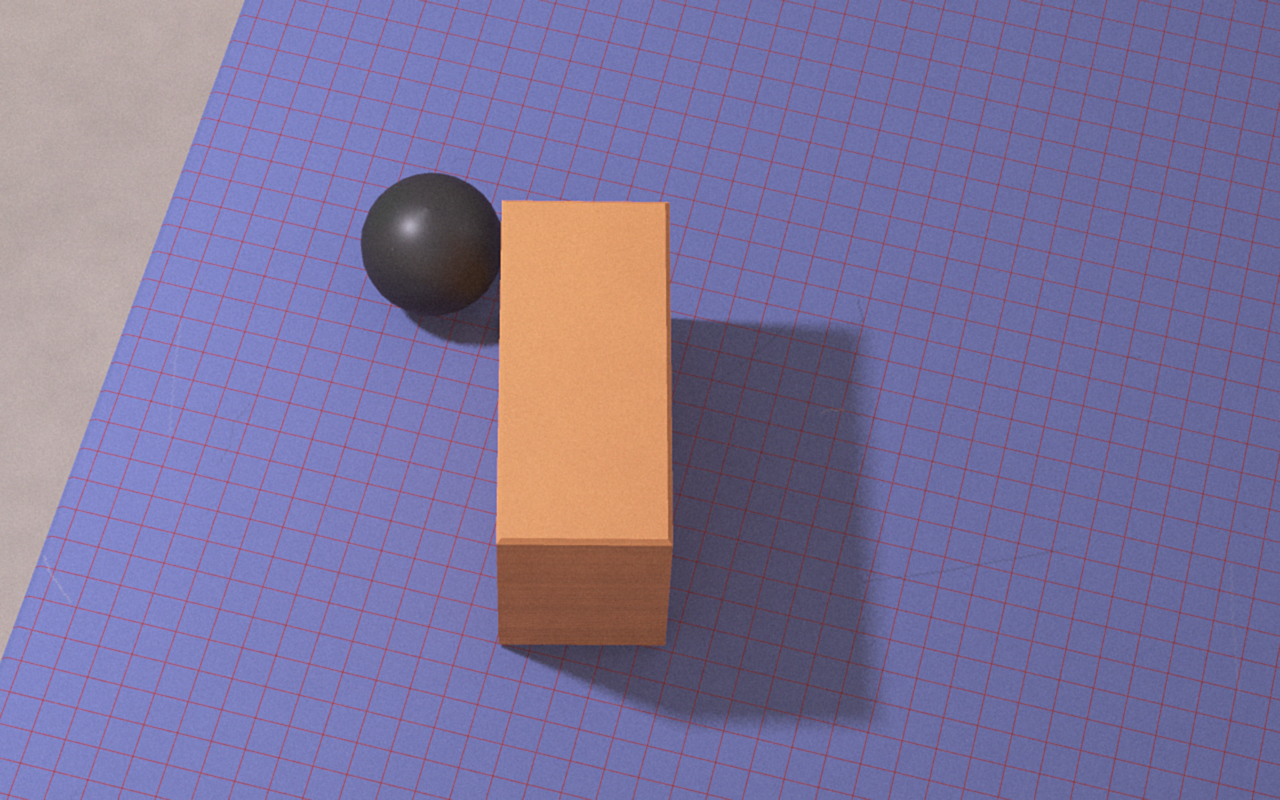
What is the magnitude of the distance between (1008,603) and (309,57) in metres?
0.290

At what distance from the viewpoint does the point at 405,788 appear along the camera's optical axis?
1.027 metres

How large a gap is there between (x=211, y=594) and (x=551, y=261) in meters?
0.144

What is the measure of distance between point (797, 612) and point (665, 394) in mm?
89

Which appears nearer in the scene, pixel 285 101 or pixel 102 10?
pixel 285 101

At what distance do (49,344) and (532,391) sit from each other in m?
0.863

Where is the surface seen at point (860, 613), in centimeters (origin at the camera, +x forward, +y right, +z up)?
(105.8, 6.6, -6.4)

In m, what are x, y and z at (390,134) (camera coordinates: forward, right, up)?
(1.133, -0.080, 0.085)

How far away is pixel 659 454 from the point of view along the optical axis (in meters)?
1.002

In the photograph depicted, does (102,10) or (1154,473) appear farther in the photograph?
(102,10)

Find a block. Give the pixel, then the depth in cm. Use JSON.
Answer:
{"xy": [584, 424], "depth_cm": 100.6}

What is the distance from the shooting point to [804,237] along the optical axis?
111.9 centimetres

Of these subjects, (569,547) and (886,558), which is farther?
(886,558)

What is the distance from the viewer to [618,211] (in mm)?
1040

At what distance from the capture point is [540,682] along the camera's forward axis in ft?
3.427

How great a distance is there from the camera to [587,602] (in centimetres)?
102.3

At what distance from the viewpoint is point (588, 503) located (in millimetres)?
994

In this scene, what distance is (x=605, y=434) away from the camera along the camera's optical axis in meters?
1.005
